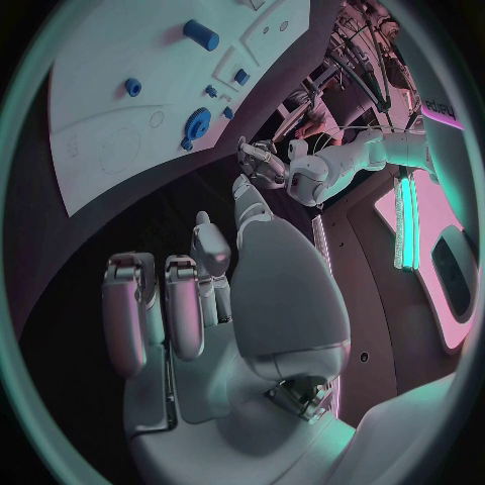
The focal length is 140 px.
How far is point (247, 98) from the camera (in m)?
0.293
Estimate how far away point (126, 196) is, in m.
0.209
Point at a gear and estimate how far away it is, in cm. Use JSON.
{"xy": [199, 123], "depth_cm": 21.4}
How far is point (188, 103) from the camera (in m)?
0.169
